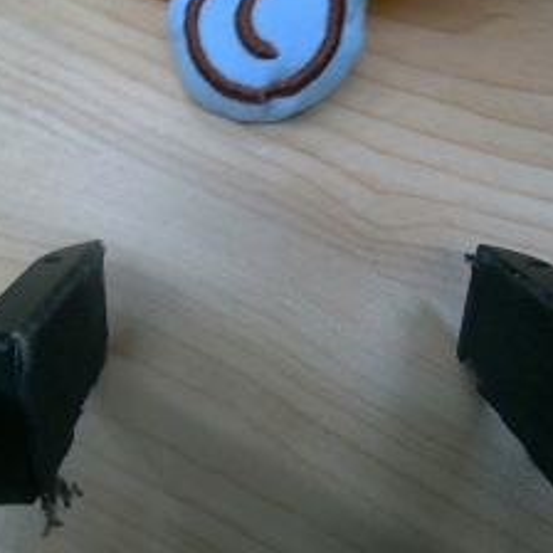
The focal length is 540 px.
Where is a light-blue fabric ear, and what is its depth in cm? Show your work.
Location: (265, 16)
Edges: (171, 40), (361, 40)
Apparent size = 361 - 171 = 190 px
Actual size: about 4.2 cm
Distance = focal length * actual size / apparent size = 540 * 4.2 / 190 = 11.9 cm
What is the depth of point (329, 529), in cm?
9.2
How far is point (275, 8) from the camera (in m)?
0.112
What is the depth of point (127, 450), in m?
0.098
